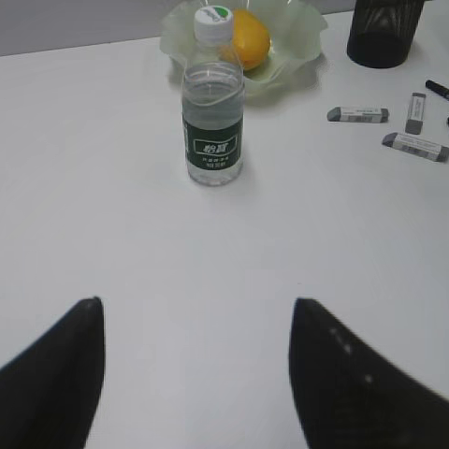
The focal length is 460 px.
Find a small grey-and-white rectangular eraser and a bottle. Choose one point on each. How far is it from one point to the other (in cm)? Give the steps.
Small grey-and-white rectangular eraser: at (344, 112), depth: about 53.0 cm
Bottle: at (213, 77), depth: about 39.9 cm
Offset in the image plane: about 15.8 cm
Depth offset = 53.0 - 39.9 = 13.1 cm
Straight-line distance = sqrt(offset in the image plane^2 + depth offset^2) = sqrt(15.8^2 + 13.1^2) = 20.5 cm
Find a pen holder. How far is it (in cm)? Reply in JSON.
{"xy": [383, 23], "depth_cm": 56.5}
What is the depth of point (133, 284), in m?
0.408
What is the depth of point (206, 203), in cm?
46.6
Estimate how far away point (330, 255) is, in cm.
41.4
